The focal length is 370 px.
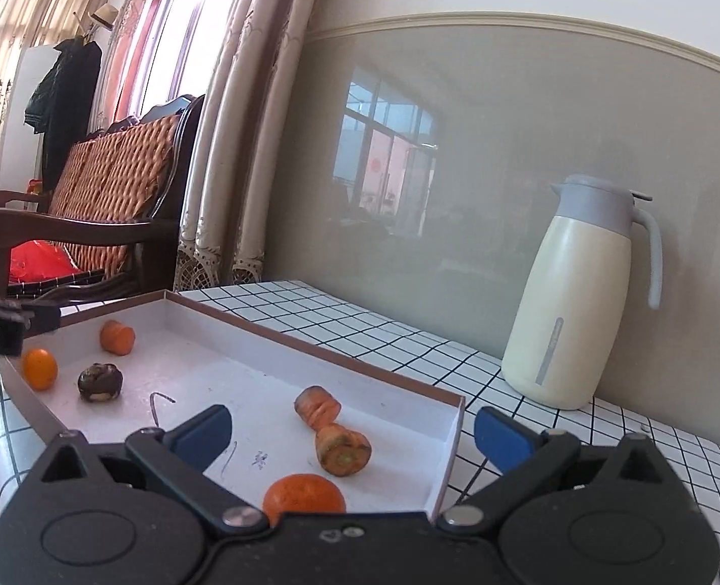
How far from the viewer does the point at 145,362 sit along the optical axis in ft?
1.03

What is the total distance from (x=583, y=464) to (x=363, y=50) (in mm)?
785

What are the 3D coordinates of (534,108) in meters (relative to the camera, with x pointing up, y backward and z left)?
(0.288, -0.485, -0.267)

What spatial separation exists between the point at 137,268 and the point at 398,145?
635mm

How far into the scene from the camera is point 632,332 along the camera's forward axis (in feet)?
1.40

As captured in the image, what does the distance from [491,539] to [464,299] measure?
54.3 centimetres

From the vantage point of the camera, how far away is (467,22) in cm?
52.5

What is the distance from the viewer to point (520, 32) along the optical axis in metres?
0.47

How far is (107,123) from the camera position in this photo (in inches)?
58.75

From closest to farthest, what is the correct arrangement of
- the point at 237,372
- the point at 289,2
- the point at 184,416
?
the point at 184,416
the point at 237,372
the point at 289,2

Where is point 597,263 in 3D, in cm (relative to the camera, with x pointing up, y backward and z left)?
(3.7, -35.9, -26.5)

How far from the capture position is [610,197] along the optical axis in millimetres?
348

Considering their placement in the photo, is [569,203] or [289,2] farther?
[289,2]

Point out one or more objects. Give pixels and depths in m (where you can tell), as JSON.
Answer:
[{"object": "small round orange mandarin", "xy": [304, 493], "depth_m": 0.169}, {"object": "grid-patterned white tablecloth", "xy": [404, 341], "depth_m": 0.523}, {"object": "cream thermos jug", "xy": [575, 300], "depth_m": 0.370}, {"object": "dark brown water chestnut", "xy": [100, 382]}]

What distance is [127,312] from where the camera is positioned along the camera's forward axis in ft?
1.10

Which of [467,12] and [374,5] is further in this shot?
[374,5]

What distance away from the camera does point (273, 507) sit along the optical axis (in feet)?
0.53

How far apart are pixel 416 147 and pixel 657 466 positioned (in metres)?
0.62
